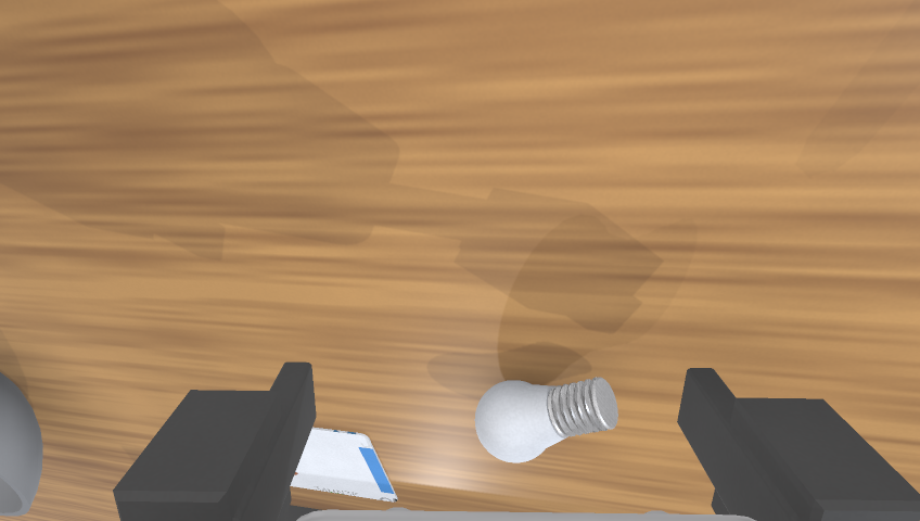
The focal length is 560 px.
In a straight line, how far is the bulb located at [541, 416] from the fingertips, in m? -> 0.028 m.
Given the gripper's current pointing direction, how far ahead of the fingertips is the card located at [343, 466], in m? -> 0.079 m.
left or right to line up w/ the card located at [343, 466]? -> Left.
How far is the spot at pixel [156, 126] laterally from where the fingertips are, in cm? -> Left by 8.0 cm.
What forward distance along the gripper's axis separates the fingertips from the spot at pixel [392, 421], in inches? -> 2.3 in.
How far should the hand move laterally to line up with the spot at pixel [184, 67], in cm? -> Left by 6.7 cm.
